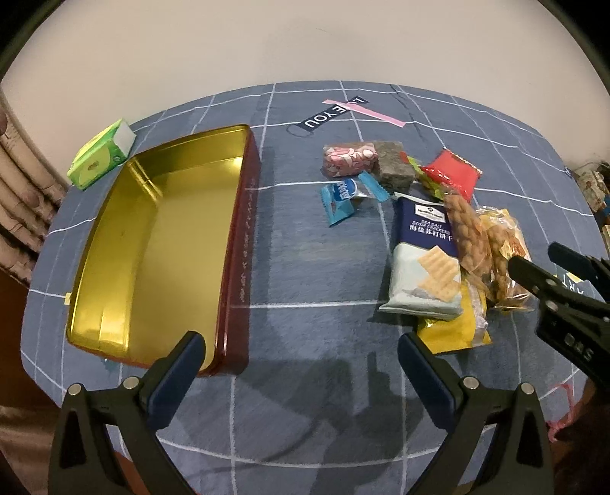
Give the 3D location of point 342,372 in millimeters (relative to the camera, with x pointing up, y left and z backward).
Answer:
(-77, -30, -150)

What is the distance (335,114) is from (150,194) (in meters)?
0.28

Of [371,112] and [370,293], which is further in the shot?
[371,112]

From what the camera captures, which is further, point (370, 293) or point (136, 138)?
point (136, 138)

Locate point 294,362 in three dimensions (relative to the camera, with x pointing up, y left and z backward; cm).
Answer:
(-7.1, 0.4, -15.6)

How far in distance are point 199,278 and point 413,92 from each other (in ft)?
1.56

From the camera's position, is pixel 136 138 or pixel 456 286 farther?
pixel 136 138

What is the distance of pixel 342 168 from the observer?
213mm

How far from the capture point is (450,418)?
0.05 m

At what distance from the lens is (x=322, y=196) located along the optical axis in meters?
0.22

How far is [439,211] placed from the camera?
0.18 meters

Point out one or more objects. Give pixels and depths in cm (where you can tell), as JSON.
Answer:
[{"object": "pink pack", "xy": [349, 158], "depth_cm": 20.3}, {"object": "small blue wrapper", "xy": [343, 198], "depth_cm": 19.0}, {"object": "red pack", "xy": [454, 173], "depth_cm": 19.3}, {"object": "green tissue pack", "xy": [101, 158]}, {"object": "blue cracker pack", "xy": [425, 263], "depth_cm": 14.9}, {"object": "open dark red tin", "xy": [244, 244], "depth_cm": 17.4}]

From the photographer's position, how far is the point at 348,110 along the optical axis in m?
0.29

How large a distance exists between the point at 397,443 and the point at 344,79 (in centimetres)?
53.5

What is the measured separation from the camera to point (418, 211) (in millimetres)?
178

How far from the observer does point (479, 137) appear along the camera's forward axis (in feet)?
0.85

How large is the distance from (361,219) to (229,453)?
0.737 ft

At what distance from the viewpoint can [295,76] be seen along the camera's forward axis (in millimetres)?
346
